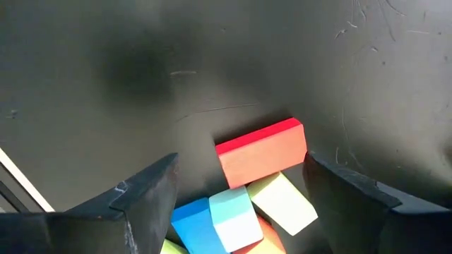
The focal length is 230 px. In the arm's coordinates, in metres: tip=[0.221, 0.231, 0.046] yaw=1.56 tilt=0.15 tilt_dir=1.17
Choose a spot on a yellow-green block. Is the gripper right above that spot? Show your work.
Yellow-green block: at (273, 193)
Spot straight below the gripper: (230, 121)
Offset right in the picture ≈ 0.031 m
Offset up in the picture ≈ -0.053 m
Picture right, in the arm's axes = (cos(yaw), sin(yaw)) = (cos(1.56), sin(1.56)) = (0.011, 1.000)
Picture up, in the arm's axes = (-sin(yaw), cos(yaw)) = (-1.000, 0.011)
Move = offset right · picture right + offset up · picture up = 0.031 · (0.011, 1.000) + (-0.053) · (-1.000, 0.011) = (0.053, 0.030) m
Target = tip + move = (0.221, 0.231) + (0.053, 0.030) = (0.274, 0.261) m
Distance to move = √(0.053² + 0.030²) = 0.061 m
Lined up (within 0.02 m)? 0.061 ≥ 0.02, so no
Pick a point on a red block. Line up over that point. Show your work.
Red block: at (255, 155)
Spot straight below the gripper: (230, 121)
Offset right in the picture ≈ 0.014 m
Offset up in the picture ≈ -0.019 m
Picture right, in the arm's axes = (cos(yaw), sin(yaw)) = (cos(1.56), sin(1.56)) = (0.011, 1.000)
Picture up, in the arm's axes = (-sin(yaw), cos(yaw)) = (-1.000, 0.011)
Move = offset right · picture right + offset up · picture up = 0.014 · (0.011, 1.000) + (-0.019) · (-1.000, 0.011) = (0.019, 0.014) m
Target = tip + move = (0.221, 0.231) + (0.019, 0.014) = (0.240, 0.245) m
Distance to move = √(0.019² + 0.014²) = 0.024 m
Lined up to begin with (within 0.02 m)? 0.024 ≥ 0.02, so no
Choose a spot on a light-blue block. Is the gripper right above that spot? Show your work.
Light-blue block: at (234, 218)
Spot straight below the gripper: (230, 121)
Offset right in the picture ≈ -0.001 m
Offset up in the picture ≈ -0.059 m
Picture right, in the arm's axes = (cos(yaw), sin(yaw)) = (cos(1.56), sin(1.56)) = (0.011, 1.000)
Picture up, in the arm's axes = (-sin(yaw), cos(yaw)) = (-1.000, 0.011)
Move = offset right · picture right + offset up · picture up = -0.001 · (0.011, 1.000) + (-0.059) · (-1.000, 0.011) = (0.059, -0.002) m
Target = tip + move = (0.221, 0.231) + (0.059, -0.002) = (0.280, 0.229) m
Distance to move = √(0.059² + (-0.002)²) = 0.059 m
Lined up (within 0.02 m)? 0.059 ≥ 0.02, so no
